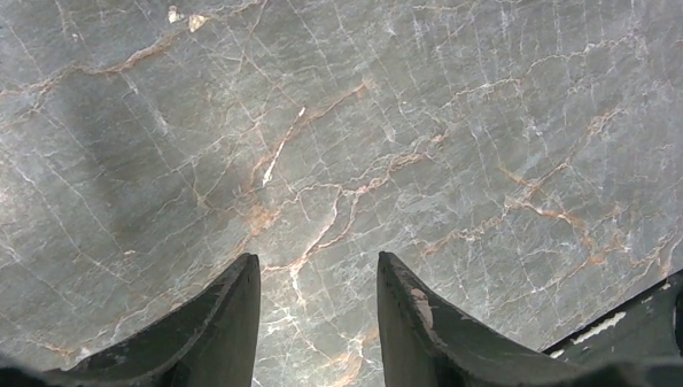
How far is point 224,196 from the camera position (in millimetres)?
183

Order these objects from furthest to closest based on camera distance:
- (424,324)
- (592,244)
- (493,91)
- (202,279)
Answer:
(592,244), (493,91), (202,279), (424,324)

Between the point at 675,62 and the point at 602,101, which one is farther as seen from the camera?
the point at 675,62

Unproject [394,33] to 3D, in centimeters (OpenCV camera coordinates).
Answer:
(2.1, -6.4, 20.2)

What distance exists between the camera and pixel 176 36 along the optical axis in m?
0.164

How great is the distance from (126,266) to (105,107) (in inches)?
2.18

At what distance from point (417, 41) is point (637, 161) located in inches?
6.66

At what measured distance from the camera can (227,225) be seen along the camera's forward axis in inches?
7.31

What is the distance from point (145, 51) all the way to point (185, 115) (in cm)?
2.4

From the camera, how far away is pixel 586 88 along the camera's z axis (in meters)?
0.260

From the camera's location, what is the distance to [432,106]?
0.715 feet

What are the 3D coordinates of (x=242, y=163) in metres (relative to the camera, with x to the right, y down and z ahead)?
(-0.037, -0.011, 0.183)

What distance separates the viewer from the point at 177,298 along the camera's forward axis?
182mm

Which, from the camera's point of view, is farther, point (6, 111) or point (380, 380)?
point (380, 380)

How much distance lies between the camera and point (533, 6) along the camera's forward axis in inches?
9.17

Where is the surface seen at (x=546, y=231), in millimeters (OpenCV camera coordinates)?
(109, 20, 268)

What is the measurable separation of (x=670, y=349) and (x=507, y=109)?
24.2cm

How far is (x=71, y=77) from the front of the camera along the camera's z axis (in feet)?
0.500

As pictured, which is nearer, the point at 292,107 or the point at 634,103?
the point at 292,107

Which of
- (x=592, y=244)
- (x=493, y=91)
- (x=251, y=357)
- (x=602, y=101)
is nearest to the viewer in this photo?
(x=251, y=357)

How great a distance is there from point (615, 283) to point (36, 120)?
31.5 centimetres

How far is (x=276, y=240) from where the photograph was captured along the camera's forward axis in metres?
0.196

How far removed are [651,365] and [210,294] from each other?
0.090 meters
